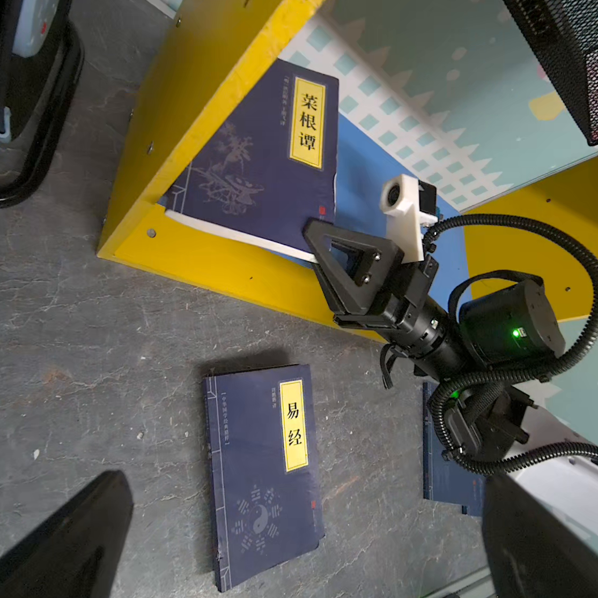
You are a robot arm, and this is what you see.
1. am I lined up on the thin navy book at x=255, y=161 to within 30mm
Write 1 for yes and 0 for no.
0
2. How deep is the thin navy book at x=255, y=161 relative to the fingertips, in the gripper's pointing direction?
Approximately 22cm
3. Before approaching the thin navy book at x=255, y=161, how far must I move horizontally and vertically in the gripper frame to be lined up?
Left by 3cm and up by 5cm
